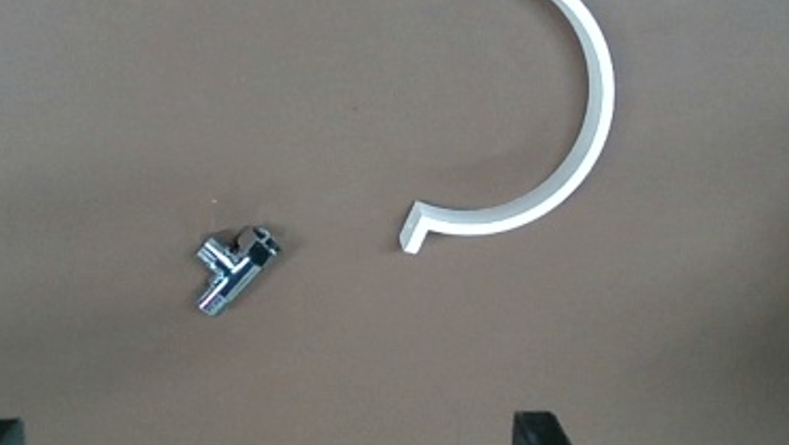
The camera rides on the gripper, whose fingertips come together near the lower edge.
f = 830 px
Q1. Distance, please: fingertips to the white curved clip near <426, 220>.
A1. approx. 12.6 inches

